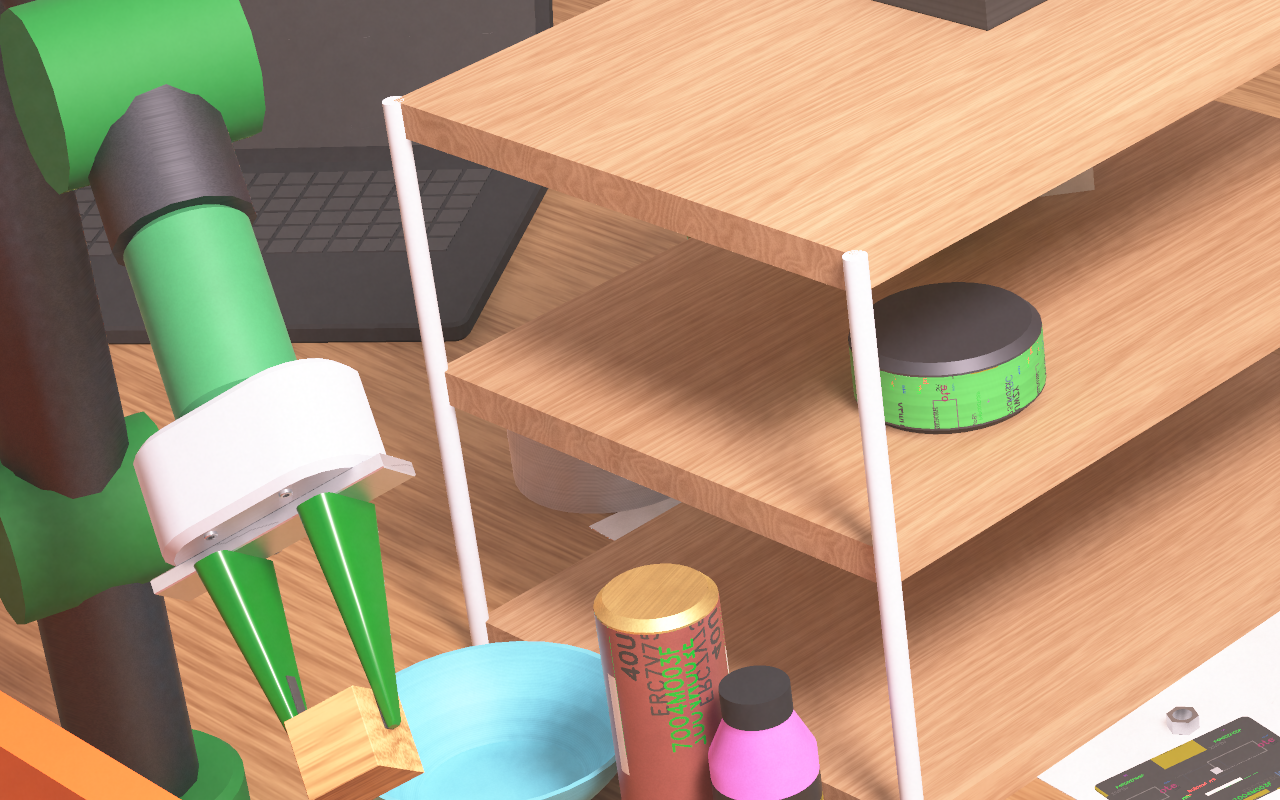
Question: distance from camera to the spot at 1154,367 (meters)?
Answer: 1.65

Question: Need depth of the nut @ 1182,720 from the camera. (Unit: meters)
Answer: 1.67

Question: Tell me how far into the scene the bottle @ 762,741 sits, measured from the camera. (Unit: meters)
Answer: 1.55

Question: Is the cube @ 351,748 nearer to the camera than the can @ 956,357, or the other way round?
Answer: cube

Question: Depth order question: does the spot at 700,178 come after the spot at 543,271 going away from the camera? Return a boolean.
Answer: false

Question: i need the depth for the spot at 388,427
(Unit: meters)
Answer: 2.02

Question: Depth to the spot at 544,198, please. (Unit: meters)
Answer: 2.26

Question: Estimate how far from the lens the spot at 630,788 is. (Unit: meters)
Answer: 1.60

